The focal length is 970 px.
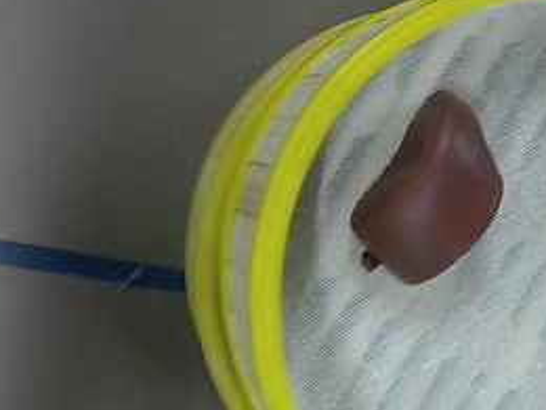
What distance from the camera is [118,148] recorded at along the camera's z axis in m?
0.423

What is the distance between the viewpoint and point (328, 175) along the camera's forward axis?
337 millimetres

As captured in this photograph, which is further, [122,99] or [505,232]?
[122,99]

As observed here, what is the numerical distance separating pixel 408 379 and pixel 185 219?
128 millimetres

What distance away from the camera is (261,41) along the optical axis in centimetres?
42.5

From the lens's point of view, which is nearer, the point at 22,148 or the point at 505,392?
the point at 505,392

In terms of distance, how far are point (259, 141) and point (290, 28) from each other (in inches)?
3.97

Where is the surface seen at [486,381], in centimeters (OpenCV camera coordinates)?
(8.0, 6.7, 36.2)

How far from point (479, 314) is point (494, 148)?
0.063 meters

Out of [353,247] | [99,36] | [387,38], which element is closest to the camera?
[387,38]

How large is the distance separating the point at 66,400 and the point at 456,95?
217 mm

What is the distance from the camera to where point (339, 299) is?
34.8 centimetres

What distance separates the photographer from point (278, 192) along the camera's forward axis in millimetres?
303

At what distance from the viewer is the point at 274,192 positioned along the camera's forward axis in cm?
30.5

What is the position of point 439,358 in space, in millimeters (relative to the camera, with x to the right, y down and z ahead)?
(62, 57, 358)

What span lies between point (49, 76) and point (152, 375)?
13.4cm

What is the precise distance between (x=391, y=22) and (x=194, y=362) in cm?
19.1

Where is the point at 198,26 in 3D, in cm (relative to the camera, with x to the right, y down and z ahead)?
(-3.1, -7.6, 42.1)

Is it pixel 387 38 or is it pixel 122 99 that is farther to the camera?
pixel 122 99

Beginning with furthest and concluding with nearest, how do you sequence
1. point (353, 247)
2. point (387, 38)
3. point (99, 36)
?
1. point (99, 36)
2. point (353, 247)
3. point (387, 38)

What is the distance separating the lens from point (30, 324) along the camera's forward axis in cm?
42.8

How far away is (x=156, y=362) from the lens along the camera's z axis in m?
0.437

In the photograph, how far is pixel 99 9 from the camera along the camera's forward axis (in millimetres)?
415
